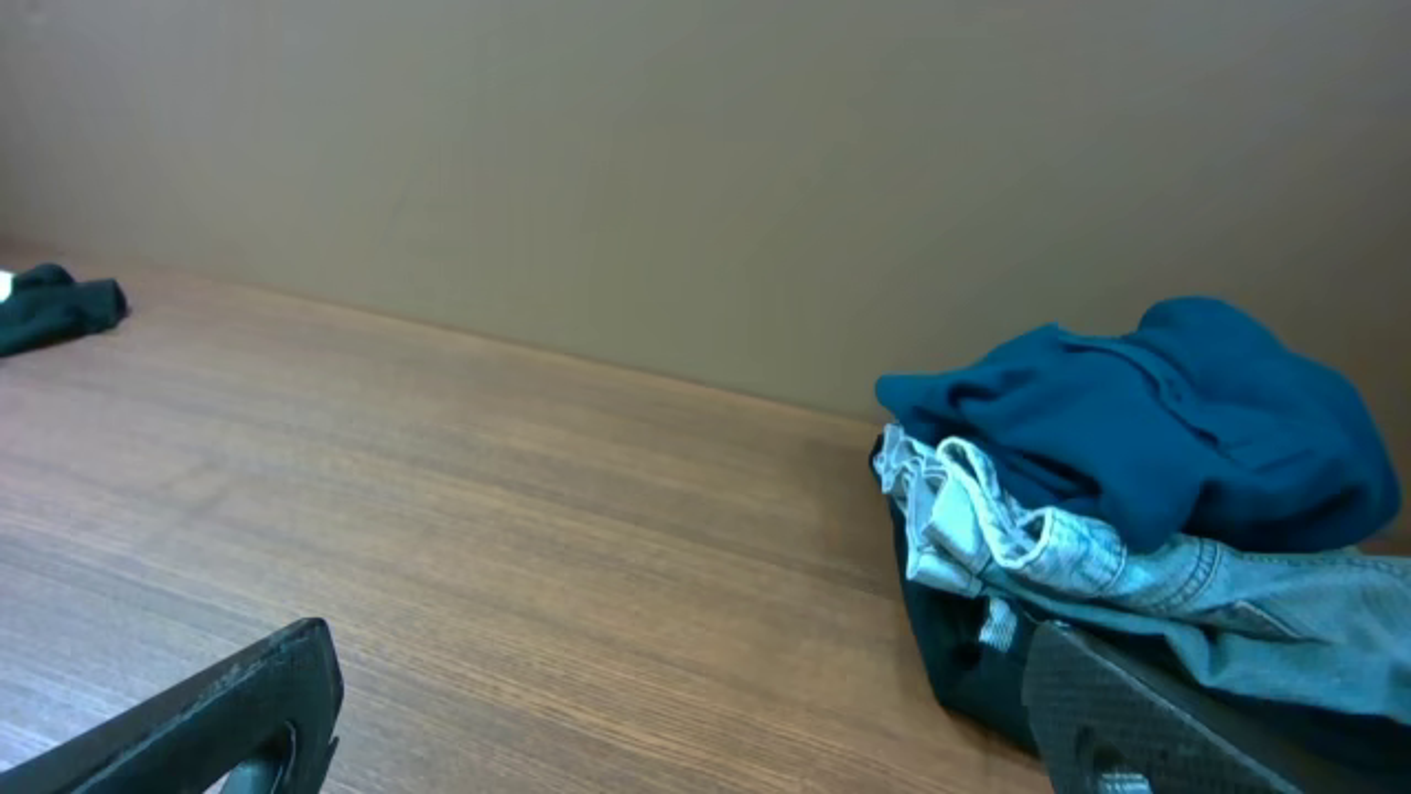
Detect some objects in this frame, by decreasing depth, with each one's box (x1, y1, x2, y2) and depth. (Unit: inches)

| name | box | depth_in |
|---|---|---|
| black cloth | [0, 262, 128, 357] | 23.7 |
| blue folded cloth | [875, 298, 1400, 551] | 13.2 |
| light blue denim jeans | [873, 423, 1411, 723] | 12.9 |
| black cloth | [888, 501, 1411, 792] | 12.5 |

